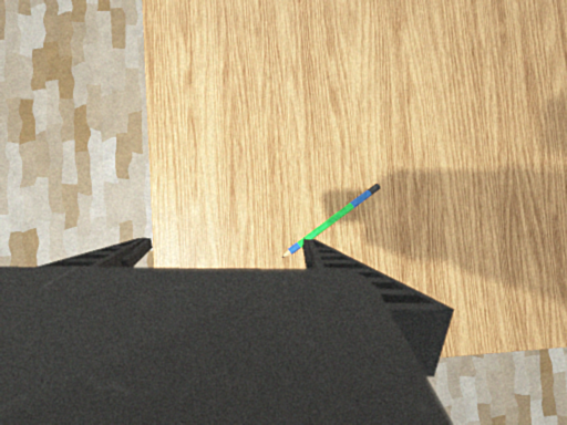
<question>Does the pencil located at [333, 218] appear on the left or right relative to the tool tip?</question>
<answer>right</answer>
<question>Does the spot at pixel [204, 199] appear on the left or right relative to the tool tip?</question>
<answer>left</answer>
<question>Does the spot at pixel [514, 194] appear on the left or right relative to the tool tip?</question>
<answer>right</answer>
<question>Does the spot at pixel [164, 262] appear on the left or right relative to the tool tip?</question>
<answer>left</answer>
<question>i need the depth for the pencil located at [333, 218]
No need to be exact.</question>
<answer>31 cm</answer>
